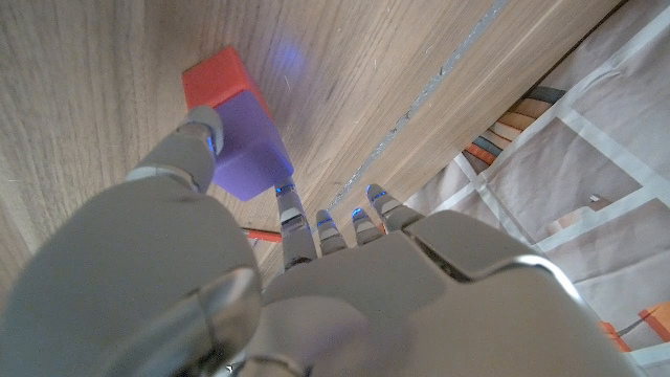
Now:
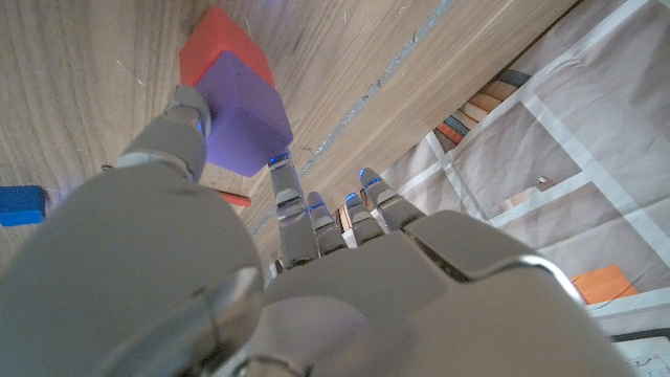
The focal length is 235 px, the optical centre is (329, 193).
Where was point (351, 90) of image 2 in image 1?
[380, 126]
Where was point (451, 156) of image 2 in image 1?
[485, 177]
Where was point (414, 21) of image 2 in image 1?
[440, 57]
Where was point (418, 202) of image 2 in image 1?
hidden
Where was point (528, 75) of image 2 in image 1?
[562, 91]
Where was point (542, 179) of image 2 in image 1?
[595, 198]
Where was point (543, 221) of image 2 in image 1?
[603, 244]
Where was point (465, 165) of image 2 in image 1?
[501, 186]
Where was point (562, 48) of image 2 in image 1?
[598, 61]
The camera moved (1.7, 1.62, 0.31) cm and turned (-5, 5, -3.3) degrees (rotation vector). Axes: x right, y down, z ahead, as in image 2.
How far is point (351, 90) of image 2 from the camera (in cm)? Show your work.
In image 1: (380, 126)
Lens distortion: small, but non-square pixels can throw off triangulation
Depth by eye ≈ 29.7 cm
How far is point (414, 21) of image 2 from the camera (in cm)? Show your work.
In image 1: (440, 57)
Lens distortion: small, but non-square pixels can throw off triangulation
Depth by eye ≈ 24.9 cm
